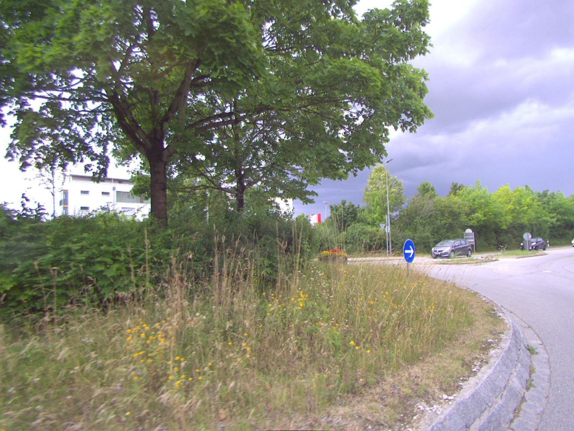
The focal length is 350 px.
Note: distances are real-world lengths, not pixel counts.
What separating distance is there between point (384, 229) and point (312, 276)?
910 inches

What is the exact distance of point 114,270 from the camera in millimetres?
4773

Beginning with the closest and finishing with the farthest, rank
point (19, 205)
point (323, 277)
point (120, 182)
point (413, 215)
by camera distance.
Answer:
point (19, 205) → point (323, 277) → point (413, 215) → point (120, 182)

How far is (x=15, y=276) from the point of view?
4299mm

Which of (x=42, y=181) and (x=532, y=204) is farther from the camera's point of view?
(x=532, y=204)

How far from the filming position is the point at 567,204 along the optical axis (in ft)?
180

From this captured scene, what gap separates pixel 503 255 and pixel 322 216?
1631 cm

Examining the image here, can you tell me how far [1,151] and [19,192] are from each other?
2887mm

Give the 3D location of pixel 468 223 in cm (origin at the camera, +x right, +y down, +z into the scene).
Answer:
(2054, 91, 3928)

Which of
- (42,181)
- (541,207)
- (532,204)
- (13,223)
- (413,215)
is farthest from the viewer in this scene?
(541,207)

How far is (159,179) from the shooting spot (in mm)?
6478

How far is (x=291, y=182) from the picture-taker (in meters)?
13.4

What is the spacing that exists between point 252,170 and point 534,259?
15.9 m

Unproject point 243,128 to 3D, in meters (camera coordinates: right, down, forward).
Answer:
(-0.60, -1.15, 4.91)

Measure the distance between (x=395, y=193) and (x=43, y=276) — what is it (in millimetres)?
35169

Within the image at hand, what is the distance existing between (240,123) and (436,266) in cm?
1351

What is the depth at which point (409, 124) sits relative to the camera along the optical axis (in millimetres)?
5019

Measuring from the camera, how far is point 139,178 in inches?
487

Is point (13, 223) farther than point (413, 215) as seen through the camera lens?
No

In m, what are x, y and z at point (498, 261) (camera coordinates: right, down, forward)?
(11.01, 2.28, 18.02)

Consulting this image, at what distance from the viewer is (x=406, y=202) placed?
38.0 meters

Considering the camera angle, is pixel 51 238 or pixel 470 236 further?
pixel 470 236

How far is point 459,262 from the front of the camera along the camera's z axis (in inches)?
717
